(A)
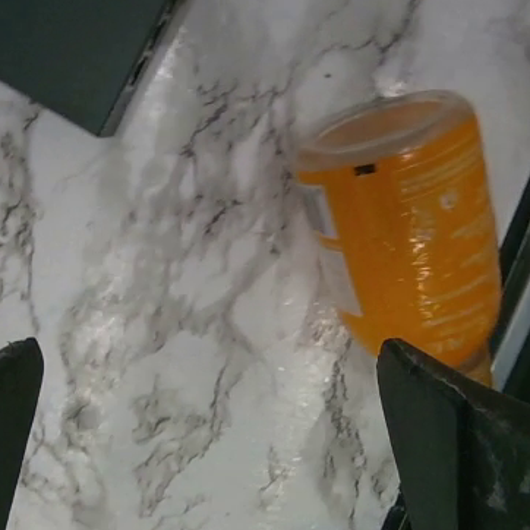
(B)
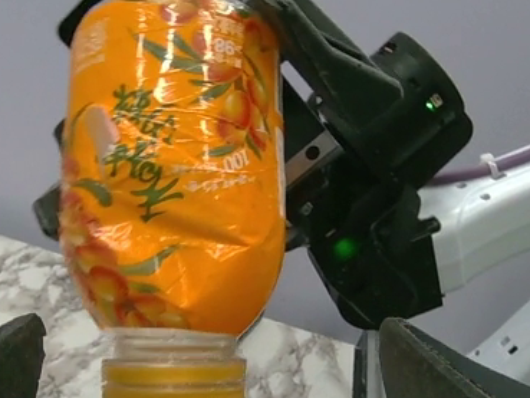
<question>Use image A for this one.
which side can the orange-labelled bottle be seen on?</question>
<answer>Right.</answer>
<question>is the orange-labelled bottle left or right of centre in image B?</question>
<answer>Left.</answer>
